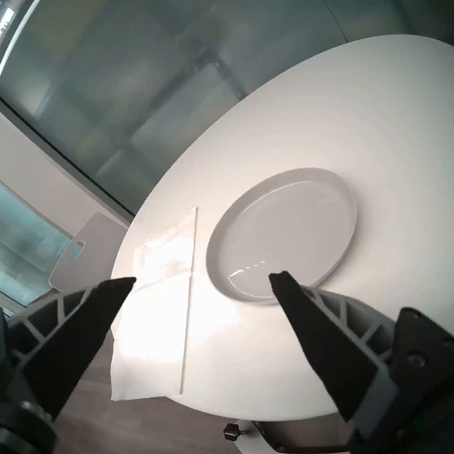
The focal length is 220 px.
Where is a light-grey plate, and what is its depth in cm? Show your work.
Pixel: (293, 222)
Edge pixels: (207, 267), (355, 204)
Apparent size = sqrt((355 - 207)**2 + (267 - 204)**2) = 161 px
Real size ~ 18.0 cm
Depth = focal length * real size / apparent size = 220 * 18.0 / 161 = 24.6 cm
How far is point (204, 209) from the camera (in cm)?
43.3
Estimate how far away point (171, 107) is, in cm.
95.3
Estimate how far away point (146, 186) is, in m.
1.26
